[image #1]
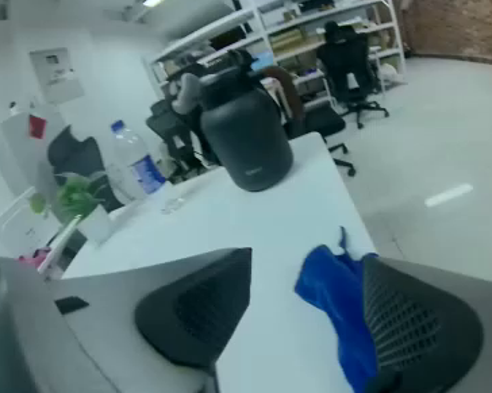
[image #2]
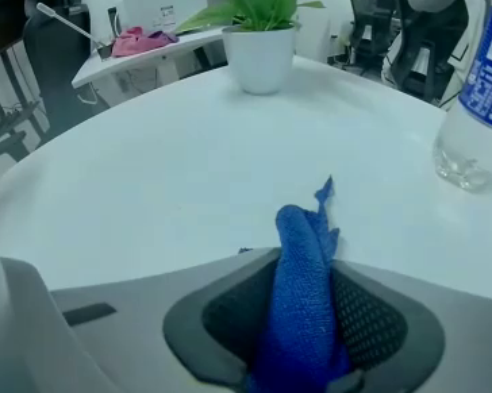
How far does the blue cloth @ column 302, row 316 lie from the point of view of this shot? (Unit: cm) 8.2 centimeters
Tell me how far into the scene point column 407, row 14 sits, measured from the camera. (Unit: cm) 60.2 centimeters
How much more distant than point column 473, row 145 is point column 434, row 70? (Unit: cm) 59.5 centimeters
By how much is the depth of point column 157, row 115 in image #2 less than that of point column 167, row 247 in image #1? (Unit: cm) 13.5 centimeters
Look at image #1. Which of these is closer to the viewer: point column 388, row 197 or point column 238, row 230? point column 238, row 230
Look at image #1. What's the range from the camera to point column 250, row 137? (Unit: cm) 33.7 centimeters
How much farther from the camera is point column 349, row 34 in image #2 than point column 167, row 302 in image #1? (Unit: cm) 173.6 centimeters
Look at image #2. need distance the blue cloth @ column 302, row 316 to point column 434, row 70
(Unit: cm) 140.5 centimeters
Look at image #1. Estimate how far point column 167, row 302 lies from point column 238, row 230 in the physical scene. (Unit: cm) 27.7 centimeters
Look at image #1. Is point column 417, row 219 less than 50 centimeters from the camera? no
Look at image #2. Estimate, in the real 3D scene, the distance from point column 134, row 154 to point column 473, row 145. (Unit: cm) 31.9 centimeters
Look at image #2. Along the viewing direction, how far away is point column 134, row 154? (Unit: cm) 22.0 centimeters
